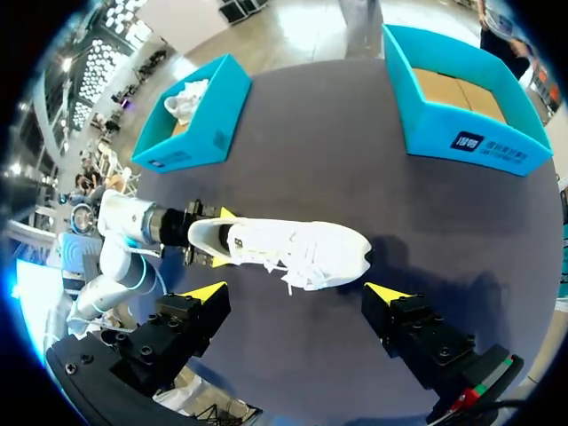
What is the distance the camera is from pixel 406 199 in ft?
0.929

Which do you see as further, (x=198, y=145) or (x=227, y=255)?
(x=198, y=145)

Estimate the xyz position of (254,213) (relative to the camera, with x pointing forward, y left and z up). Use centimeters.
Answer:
(37.5, 8.6, 1.0)

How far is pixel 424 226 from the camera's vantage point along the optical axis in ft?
0.868

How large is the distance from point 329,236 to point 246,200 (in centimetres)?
21.2

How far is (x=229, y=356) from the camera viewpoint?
1.110 ft

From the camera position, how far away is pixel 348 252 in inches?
9.69

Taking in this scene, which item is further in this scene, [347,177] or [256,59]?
[256,59]

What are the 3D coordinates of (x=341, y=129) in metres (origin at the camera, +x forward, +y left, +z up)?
(0.344, -0.091, 0.182)

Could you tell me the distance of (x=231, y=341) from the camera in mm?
343

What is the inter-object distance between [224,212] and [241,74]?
16.65 inches

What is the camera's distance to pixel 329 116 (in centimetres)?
35.8

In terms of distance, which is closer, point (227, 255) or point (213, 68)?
point (227, 255)

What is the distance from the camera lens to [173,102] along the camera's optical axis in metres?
0.449

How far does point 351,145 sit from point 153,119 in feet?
2.259

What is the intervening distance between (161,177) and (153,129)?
19.1cm

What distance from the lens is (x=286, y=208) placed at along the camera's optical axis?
1.159 ft
